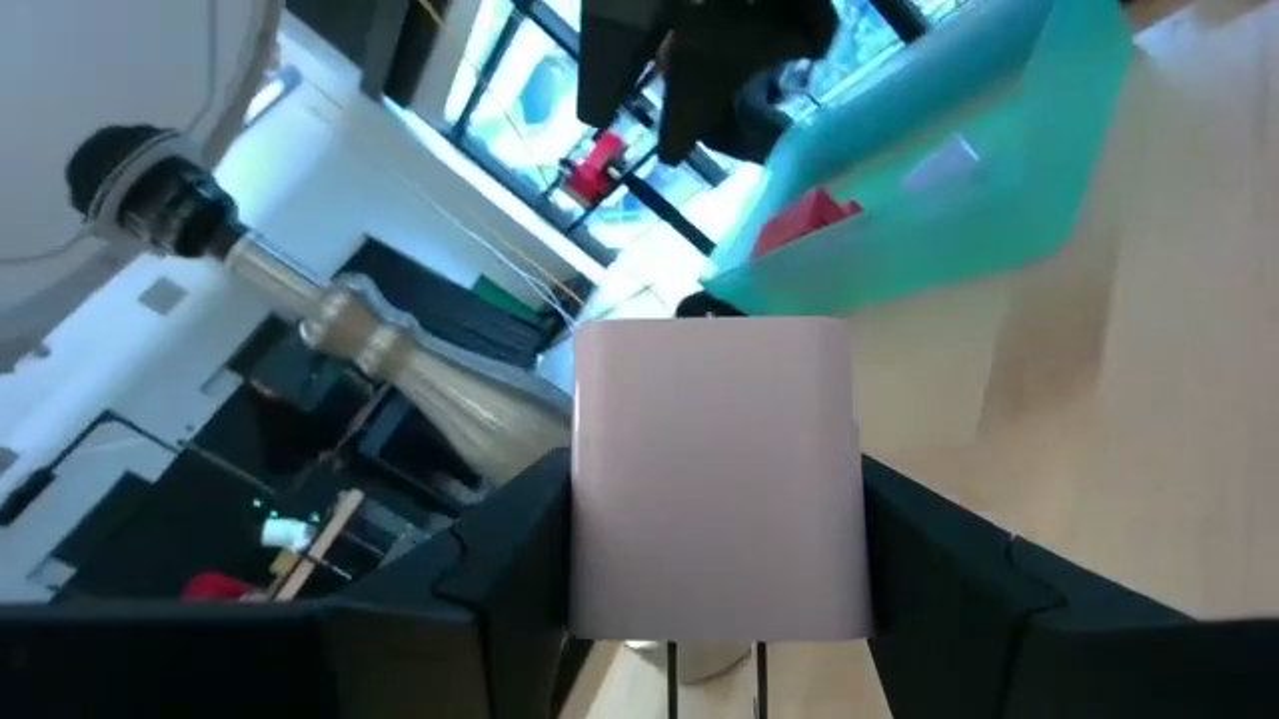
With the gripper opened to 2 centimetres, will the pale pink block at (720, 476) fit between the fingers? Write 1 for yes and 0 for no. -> 0
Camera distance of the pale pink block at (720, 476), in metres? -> approx. 0.085 metres
